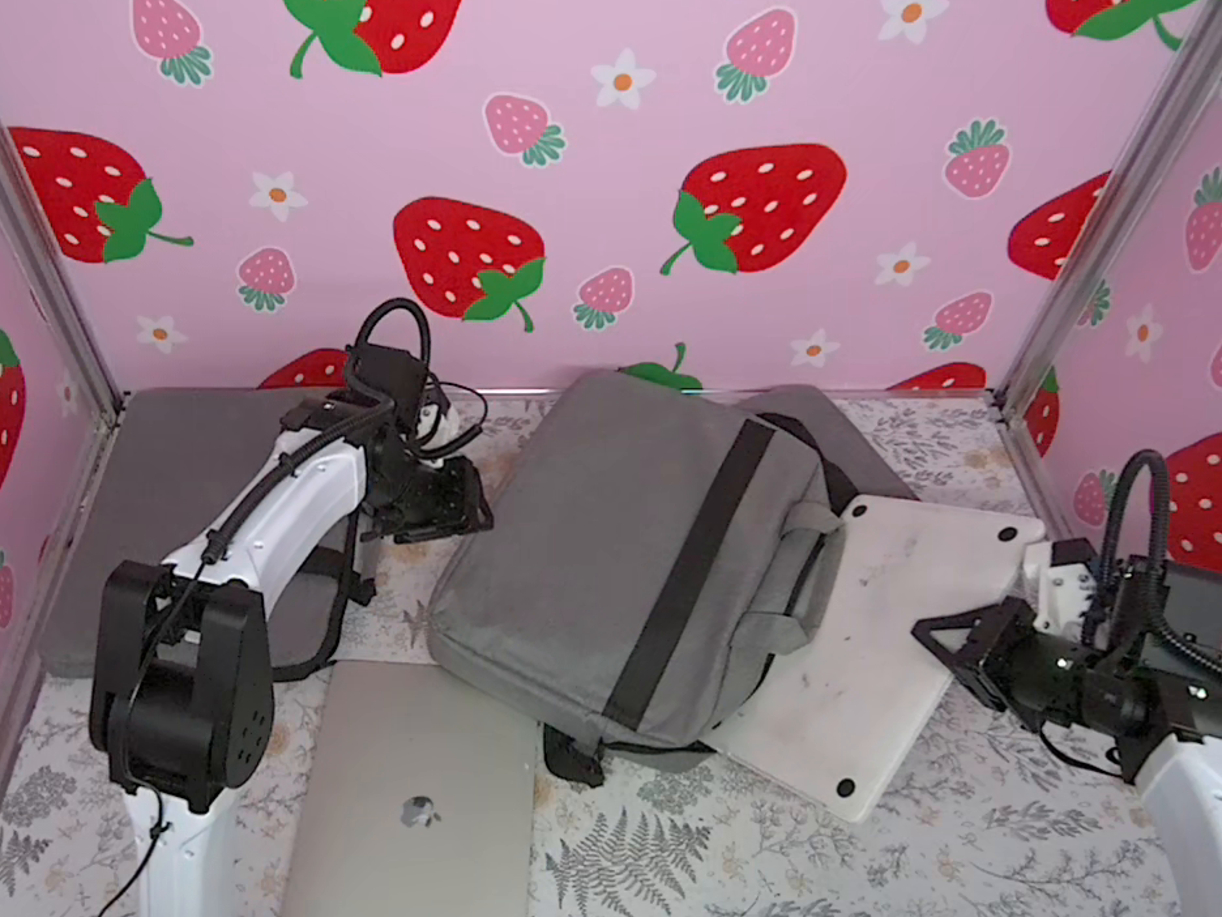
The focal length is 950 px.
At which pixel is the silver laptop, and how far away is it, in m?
(409, 865), 0.872 m
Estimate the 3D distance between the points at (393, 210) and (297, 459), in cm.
49.9
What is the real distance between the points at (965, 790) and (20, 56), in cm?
115.7
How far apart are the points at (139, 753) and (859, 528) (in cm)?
70.1
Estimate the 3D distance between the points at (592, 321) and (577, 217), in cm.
14.5
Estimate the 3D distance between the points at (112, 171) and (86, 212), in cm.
6.7
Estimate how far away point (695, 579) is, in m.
0.952
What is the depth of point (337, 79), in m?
0.951
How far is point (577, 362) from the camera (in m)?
1.231
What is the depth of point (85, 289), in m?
1.140
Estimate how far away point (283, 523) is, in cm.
61.8
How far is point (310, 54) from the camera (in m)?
0.936
